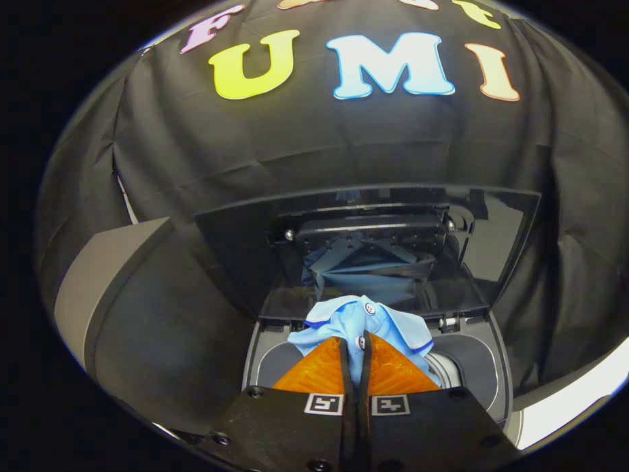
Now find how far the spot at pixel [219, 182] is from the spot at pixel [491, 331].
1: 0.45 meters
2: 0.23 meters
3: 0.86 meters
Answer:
3
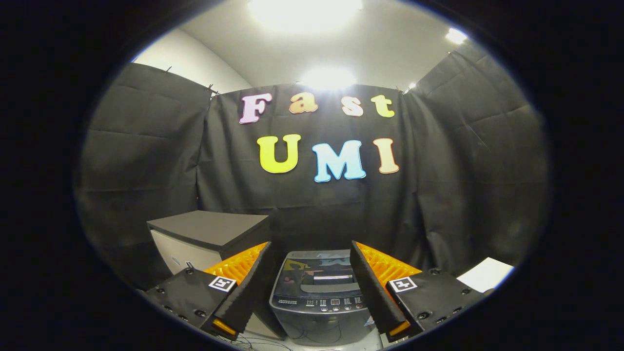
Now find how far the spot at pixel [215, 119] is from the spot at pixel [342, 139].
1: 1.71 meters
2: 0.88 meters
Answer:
2
